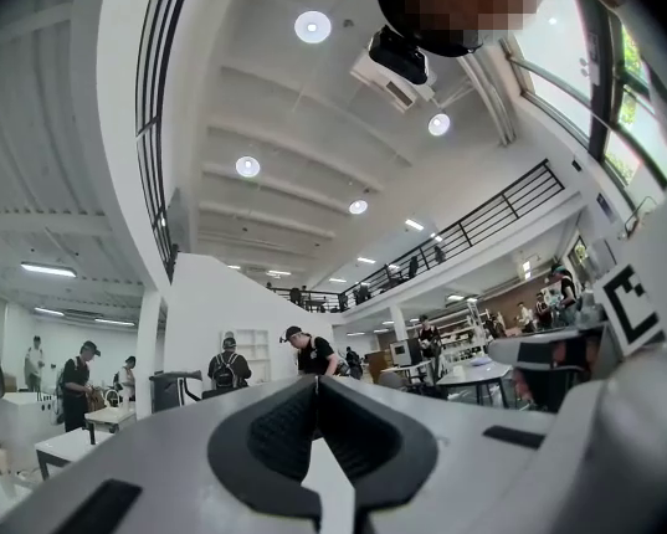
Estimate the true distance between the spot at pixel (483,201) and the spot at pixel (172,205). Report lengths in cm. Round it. 855
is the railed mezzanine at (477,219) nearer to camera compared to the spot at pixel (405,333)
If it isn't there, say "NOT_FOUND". Yes
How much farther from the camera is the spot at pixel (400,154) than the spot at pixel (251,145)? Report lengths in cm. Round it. 75
